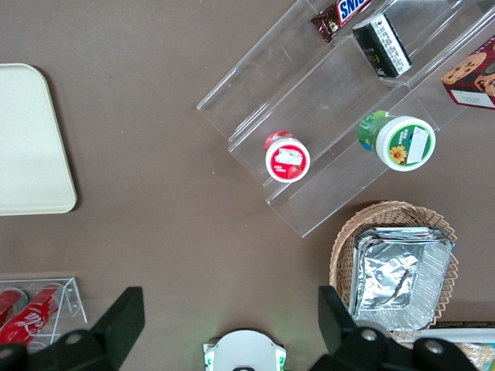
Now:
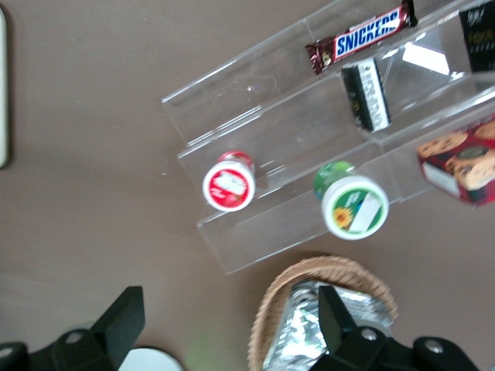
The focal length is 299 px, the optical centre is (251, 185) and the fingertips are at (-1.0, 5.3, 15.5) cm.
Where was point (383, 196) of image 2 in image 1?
[428, 126]
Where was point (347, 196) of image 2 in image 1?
[398, 135]
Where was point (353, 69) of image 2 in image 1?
[367, 27]
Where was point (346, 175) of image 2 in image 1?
[390, 119]
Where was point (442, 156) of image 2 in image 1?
[468, 77]
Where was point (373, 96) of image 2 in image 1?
[390, 45]
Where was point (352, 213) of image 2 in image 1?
[405, 148]
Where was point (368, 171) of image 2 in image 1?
[402, 112]
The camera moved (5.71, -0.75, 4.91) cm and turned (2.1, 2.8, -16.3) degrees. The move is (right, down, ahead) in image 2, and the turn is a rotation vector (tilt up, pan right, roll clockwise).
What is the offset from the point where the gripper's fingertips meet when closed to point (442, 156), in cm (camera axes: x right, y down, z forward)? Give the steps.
Match in image 1: (468, 77)
Lens distortion: small, but the point shifts too little to triangulate reliably
Depth by eye ≈ 27.9 cm
Right of the camera ≈ 18.0 cm
Down from the camera ≈ -2.8 cm
From the fingertips = (right, down, depth) - fingertips = (18.0, -2.8, 27.9) - (-1.0, 5.3, 15.5) = (19.0, -8.1, 12.4) cm
Between the fingers? no
